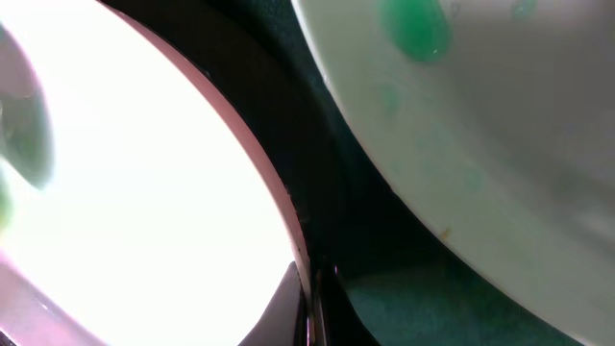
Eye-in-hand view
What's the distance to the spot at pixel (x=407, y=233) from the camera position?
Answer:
around 8.2 centimetres
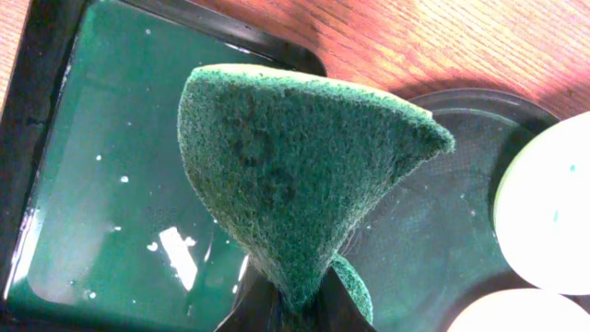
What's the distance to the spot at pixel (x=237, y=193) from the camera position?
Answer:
around 7.6 centimetres
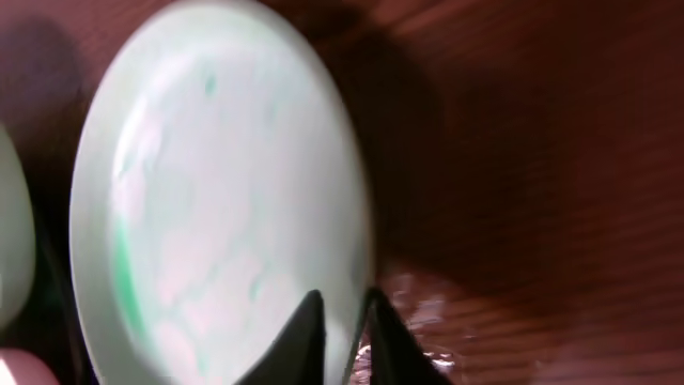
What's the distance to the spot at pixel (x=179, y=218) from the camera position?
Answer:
around 16.2 centimetres
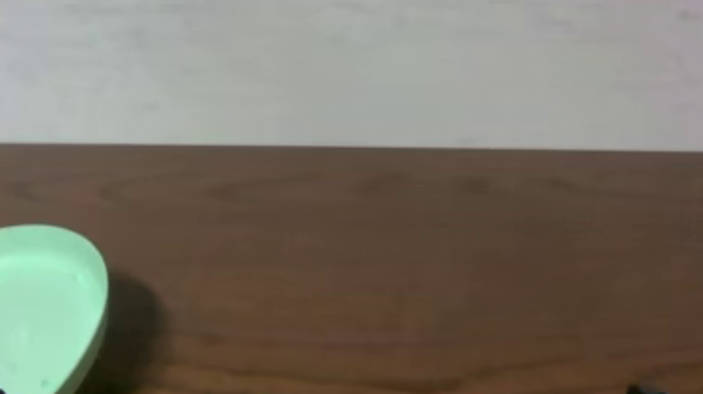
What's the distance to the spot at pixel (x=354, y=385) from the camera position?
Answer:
around 33.4 centimetres
